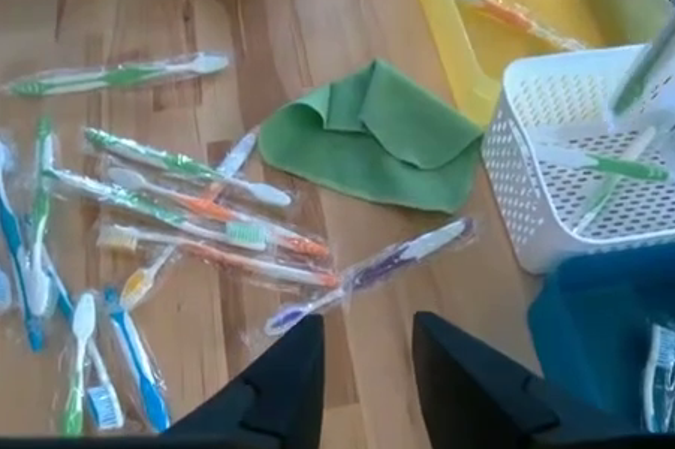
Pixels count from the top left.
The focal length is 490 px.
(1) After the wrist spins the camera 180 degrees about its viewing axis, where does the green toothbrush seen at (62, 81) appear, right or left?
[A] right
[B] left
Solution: A
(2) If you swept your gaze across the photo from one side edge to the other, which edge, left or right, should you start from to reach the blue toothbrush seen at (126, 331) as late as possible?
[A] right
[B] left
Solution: A
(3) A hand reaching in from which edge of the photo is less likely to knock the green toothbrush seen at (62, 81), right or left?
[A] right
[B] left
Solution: A
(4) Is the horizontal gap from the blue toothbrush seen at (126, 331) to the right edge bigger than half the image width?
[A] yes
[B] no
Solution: A
